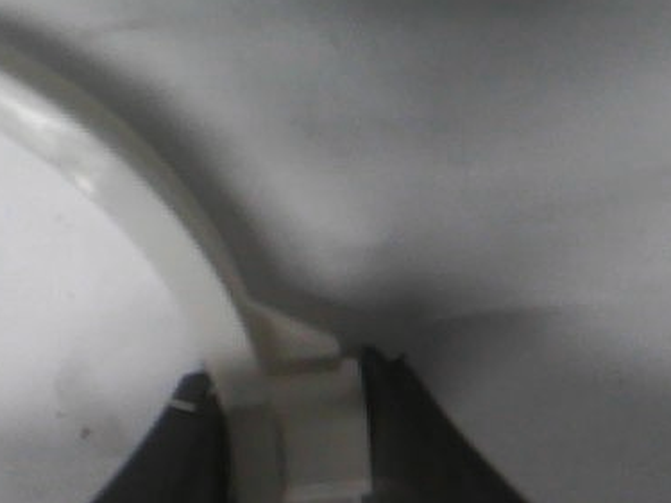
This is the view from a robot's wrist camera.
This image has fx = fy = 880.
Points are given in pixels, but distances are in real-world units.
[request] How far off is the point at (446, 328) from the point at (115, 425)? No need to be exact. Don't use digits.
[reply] five centimetres
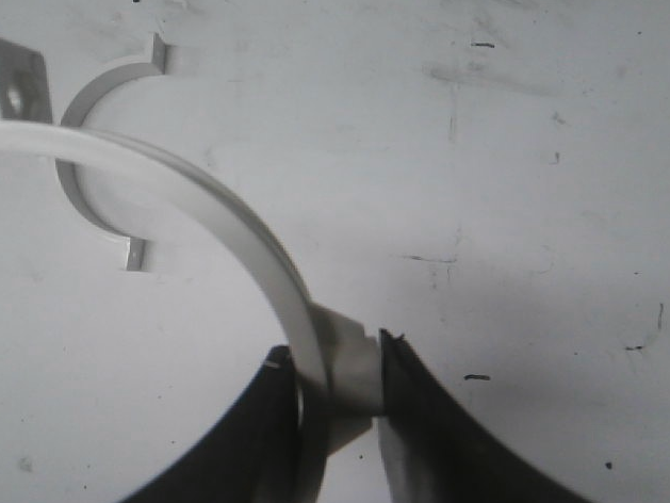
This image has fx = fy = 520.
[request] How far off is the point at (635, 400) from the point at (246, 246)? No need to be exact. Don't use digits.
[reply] thirty-two centimetres
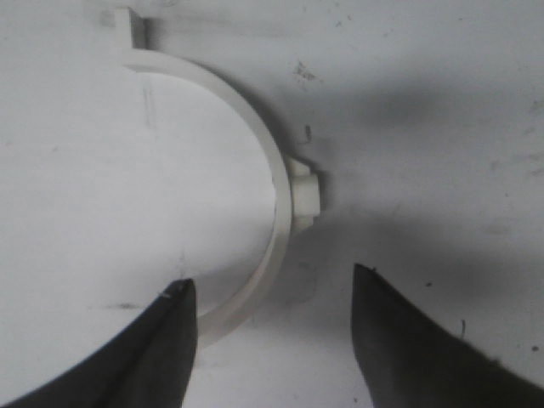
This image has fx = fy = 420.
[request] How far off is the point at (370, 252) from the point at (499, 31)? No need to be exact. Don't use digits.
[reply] eleven centimetres
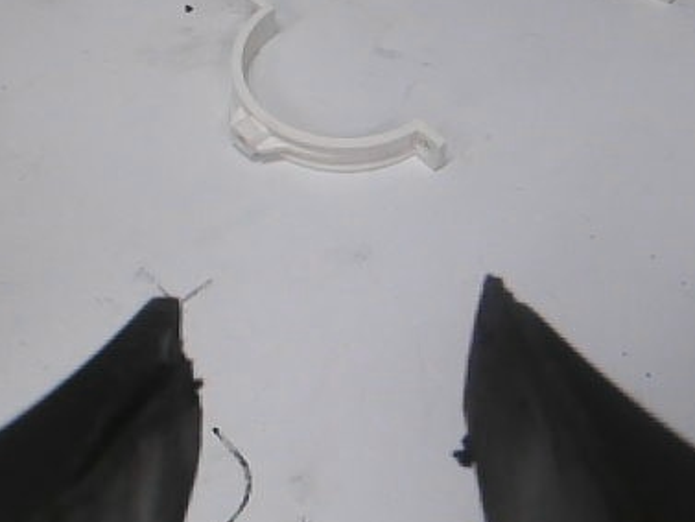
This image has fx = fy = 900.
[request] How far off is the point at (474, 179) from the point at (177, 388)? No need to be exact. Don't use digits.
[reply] thirty-six centimetres
